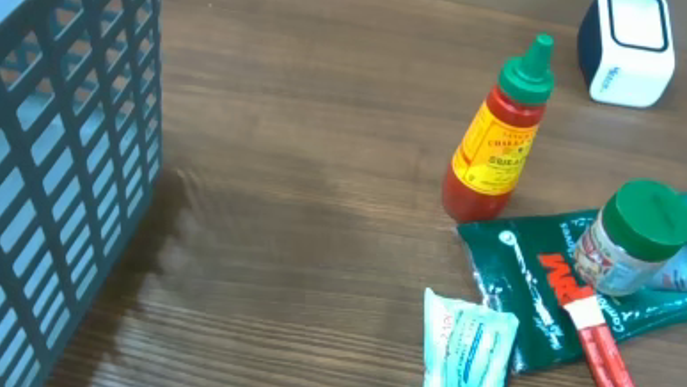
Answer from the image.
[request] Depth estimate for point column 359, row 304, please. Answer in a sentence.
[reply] Relative to the camera, point column 359, row 304 sits at a depth of 456 millimetres.
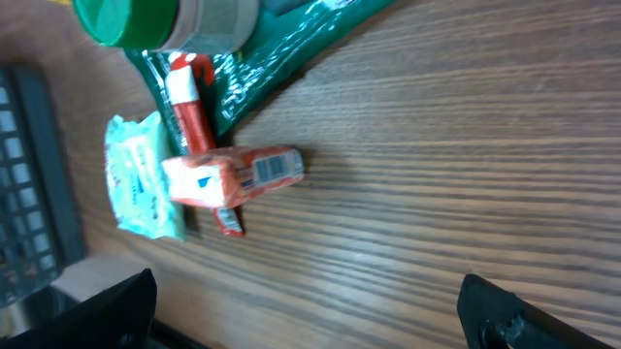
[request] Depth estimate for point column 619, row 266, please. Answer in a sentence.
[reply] Relative to the camera, point column 619, row 266 sits at a depth of 137 millimetres.
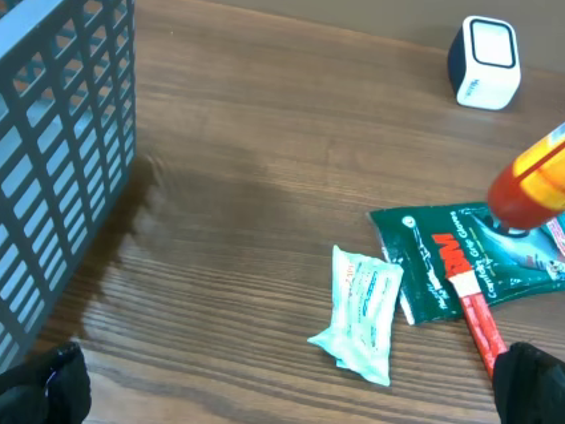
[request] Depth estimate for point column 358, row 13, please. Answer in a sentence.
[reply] Relative to the camera, point column 358, row 13 sits at a depth of 723 millimetres.
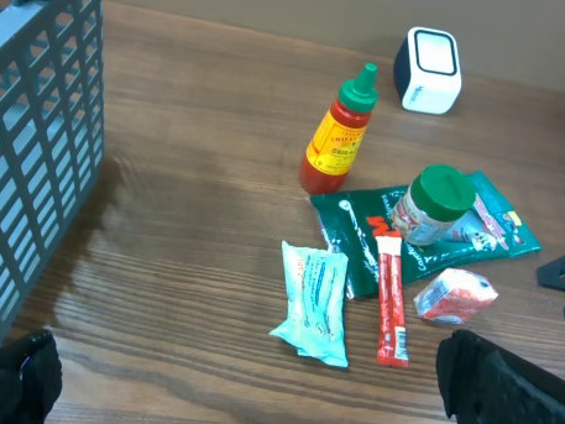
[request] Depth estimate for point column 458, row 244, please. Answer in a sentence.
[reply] Relative to the camera, point column 458, row 244 sits at a depth of 523 millimetres.
